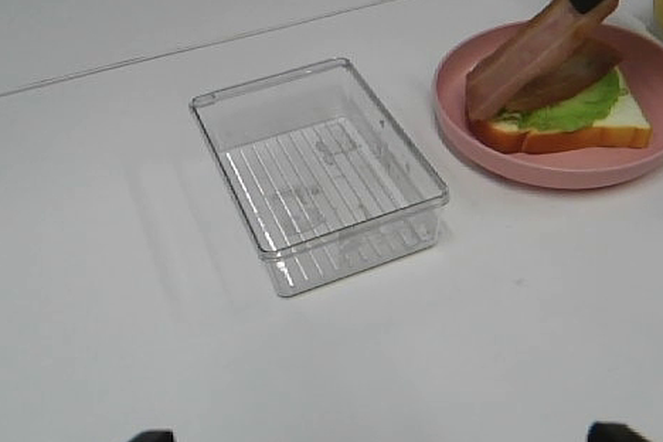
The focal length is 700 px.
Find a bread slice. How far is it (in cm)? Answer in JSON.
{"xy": [625, 128], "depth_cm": 54.3}
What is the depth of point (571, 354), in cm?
43.5
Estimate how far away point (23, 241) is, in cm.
51.7
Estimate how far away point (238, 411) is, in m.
0.416
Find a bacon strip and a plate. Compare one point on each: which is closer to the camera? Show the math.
Bacon strip: at (546, 40), depth ≈ 50.0 cm
Plate: at (659, 81), depth ≈ 58.7 cm
Comparison: 50.0 < 58.7
Answer: bacon strip
